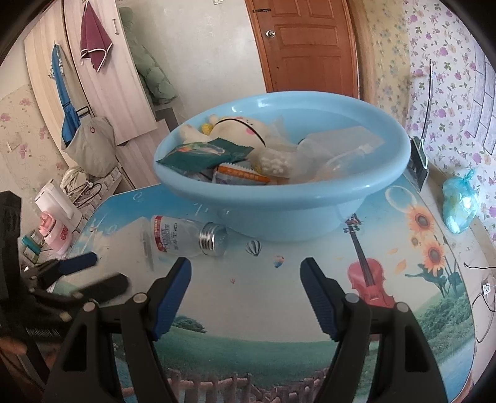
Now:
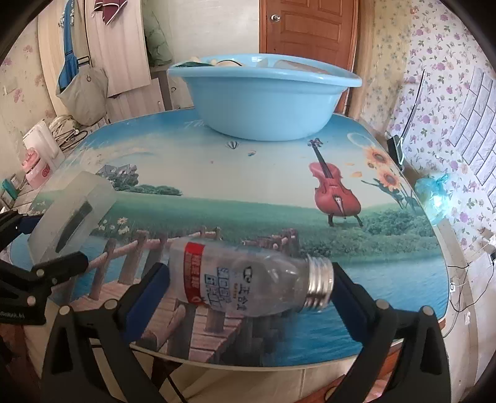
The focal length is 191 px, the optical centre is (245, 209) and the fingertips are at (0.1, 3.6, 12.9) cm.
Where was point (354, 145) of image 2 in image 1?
[395, 212]
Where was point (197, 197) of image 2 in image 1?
[223, 336]
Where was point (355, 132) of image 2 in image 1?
[393, 185]
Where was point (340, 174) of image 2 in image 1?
[382, 275]
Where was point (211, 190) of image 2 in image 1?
[237, 327]
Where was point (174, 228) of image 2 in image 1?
[205, 371]
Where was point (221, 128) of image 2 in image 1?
[240, 230]
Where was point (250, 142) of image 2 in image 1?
[276, 244]
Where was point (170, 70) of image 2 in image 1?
[162, 169]
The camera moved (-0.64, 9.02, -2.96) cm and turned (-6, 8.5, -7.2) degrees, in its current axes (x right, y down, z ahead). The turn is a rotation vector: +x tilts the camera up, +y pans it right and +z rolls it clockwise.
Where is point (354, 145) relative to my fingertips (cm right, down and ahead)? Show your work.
In image 1: (395, 212)
Lens distortion: too large to triangulate
Depth ~ 21.7 cm
Right of the camera ~ 14.6 cm
Down from the camera ~ -8.6 cm
Offset = (right, down, depth) - fingertips = (14.6, -8.6, 21.7) - (0.1, 3.6, 12.9) = (14.5, -12.2, 8.8) cm
Between the fingers? no
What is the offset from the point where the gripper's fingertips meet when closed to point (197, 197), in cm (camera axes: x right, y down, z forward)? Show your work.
In image 1: (223, 336)
Lens distortion: too large to triangulate
Depth ~ 15.6 cm
Right of the camera = (x - centre x) * depth / focal length = (197 - 245) * 15.6 / 191 = -3.9 cm
Down from the camera = (y - centre y) * depth / focal length = (197 - 209) * 15.6 / 191 = -1.0 cm
Offset = (right, down, depth) - fingertips = (-3.9, -1.0, 15.6) - (0.1, 3.6, 12.9) = (-4.0, -4.6, 2.7) cm
Between the fingers? no
